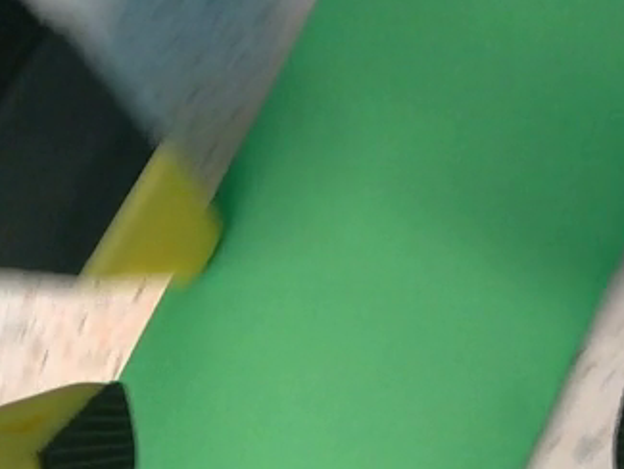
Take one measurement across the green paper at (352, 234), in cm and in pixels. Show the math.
Physical size ≈ 10.3 cm
Opposite edges: (229, 175), (580, 343)
Size in the image = √((580 - 229)² + (343 - 175)²) = 389 px
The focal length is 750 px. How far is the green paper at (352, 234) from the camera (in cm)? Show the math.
Distance from the camera = focal length · physical size / size in the image = 750 · 10.3 / 389 = 19.9 cm
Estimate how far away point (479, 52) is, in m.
0.200
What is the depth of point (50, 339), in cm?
23.8
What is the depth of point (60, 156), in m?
0.154
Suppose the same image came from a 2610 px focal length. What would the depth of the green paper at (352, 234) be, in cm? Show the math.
Distance from the camera = focal length · physical size / size in the image = 2610 · 10.3 / 389 = 69.1 cm
